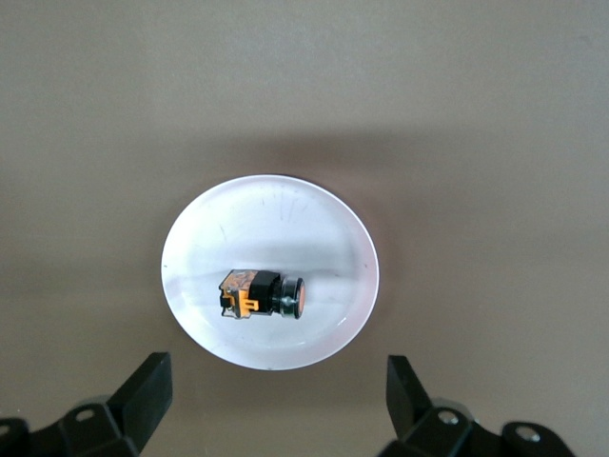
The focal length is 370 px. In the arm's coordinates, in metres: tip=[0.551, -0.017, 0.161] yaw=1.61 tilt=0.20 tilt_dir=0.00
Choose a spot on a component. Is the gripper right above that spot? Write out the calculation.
Component: pixel (250, 290)
Spot straight below the gripper: (293, 240)
Offset right in the picture ≈ -0.035 m
Offset up in the picture ≈ -0.032 m
Picture right, in the arm's axes = (cos(yaw), sin(yaw)) = (cos(1.61), sin(1.61)) = (-0.039, 0.999)
Picture up, in the arm's axes = (-sin(yaw), cos(yaw)) = (-0.999, -0.039)
Move = offset right × picture right + offset up × picture up = -0.035 × (-0.039, 0.999) + (-0.032) × (-0.999, -0.039) = (0.033, -0.034) m
Goal = tip + move = (0.551, -0.017) + (0.033, -0.034) = (0.584, -0.051) m
Distance to move = √(0.033² + (-0.034)²) = 0.047 m
Lined up (within 0.02 m)? 0.047 ≥ 0.02, so no
